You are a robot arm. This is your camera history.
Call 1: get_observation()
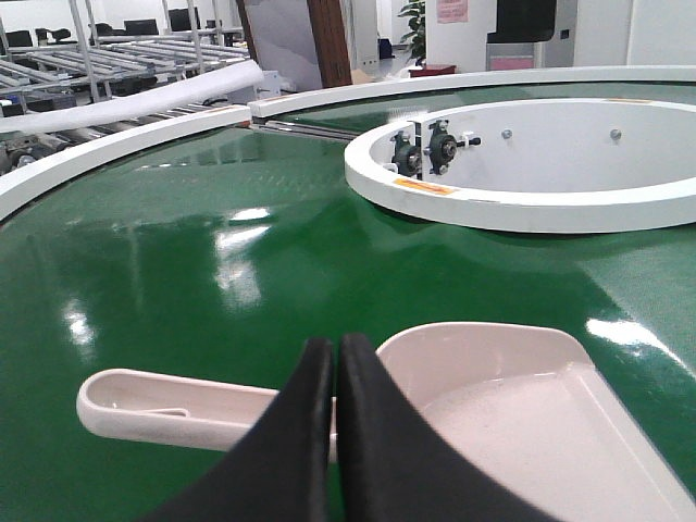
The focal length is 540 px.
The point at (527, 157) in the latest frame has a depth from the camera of 108.6 cm.
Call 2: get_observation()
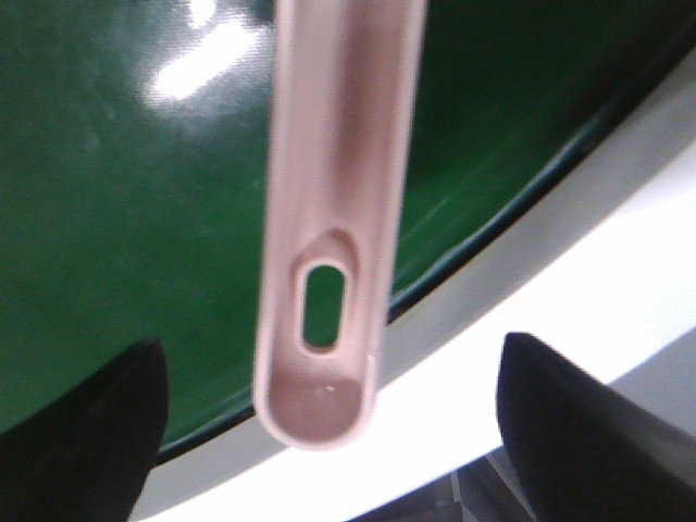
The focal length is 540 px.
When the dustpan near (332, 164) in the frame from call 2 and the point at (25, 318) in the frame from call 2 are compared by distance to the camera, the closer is the dustpan near (332, 164) in the frame from call 2.
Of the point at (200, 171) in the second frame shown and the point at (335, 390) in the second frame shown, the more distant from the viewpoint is the point at (200, 171) in the second frame shown.
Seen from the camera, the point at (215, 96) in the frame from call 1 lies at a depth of 174.1 cm.
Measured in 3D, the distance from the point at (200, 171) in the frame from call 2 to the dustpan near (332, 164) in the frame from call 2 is 10.0 cm.
